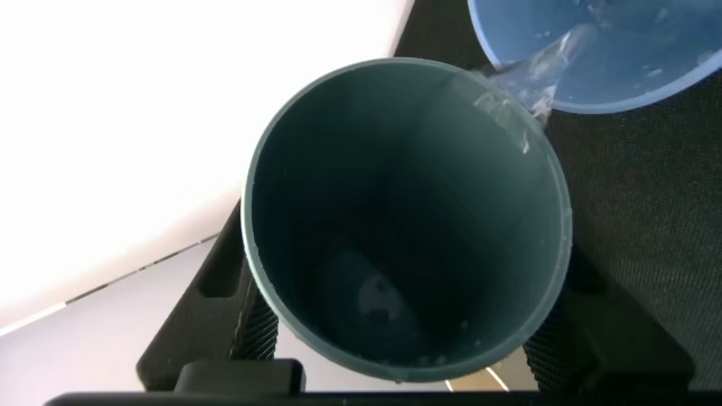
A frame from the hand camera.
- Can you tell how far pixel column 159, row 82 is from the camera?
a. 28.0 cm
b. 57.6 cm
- a
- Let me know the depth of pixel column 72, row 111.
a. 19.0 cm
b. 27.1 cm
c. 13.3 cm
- b
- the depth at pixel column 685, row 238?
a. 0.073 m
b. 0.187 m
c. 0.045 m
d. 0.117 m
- b
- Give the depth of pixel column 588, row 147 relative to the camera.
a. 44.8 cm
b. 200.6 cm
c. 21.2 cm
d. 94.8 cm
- c
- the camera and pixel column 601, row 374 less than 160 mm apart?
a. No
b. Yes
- b
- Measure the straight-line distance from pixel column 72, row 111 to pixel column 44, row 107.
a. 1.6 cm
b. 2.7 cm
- a
